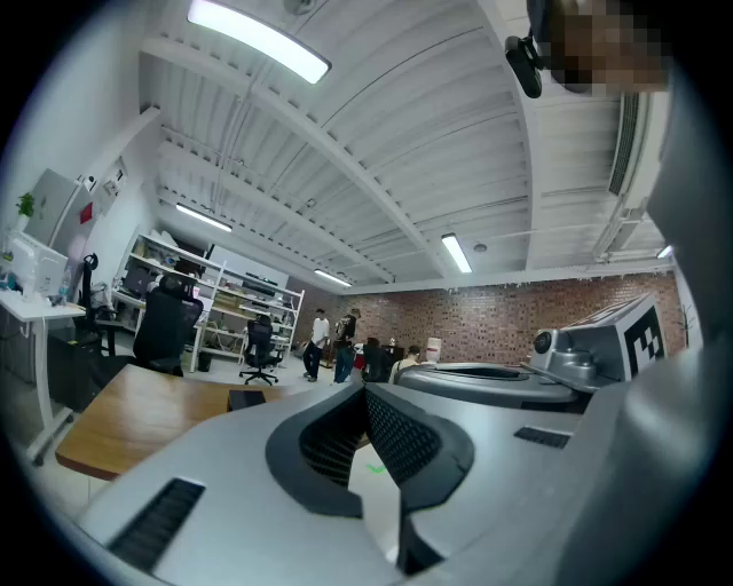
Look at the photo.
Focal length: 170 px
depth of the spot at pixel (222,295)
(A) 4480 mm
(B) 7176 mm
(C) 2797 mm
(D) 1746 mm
C
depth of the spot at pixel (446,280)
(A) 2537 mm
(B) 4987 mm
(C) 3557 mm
C
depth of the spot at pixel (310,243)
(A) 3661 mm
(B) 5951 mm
A
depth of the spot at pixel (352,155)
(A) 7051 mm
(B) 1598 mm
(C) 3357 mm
B
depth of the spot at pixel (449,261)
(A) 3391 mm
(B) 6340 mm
A
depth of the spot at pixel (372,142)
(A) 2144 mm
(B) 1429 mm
B
